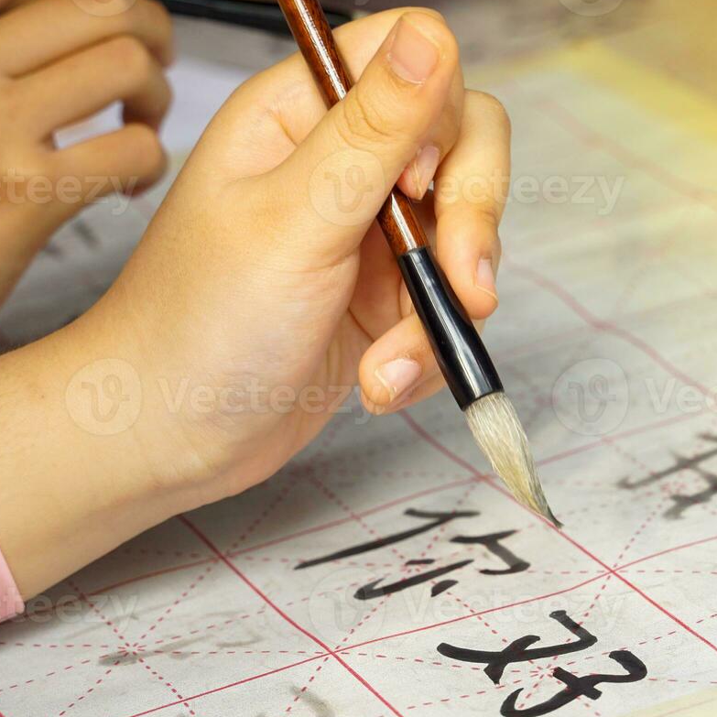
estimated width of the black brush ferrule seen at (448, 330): 1.0 centimetres
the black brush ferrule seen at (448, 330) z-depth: 40.3 centimetres
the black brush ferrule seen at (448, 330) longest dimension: 3.6 centimetres
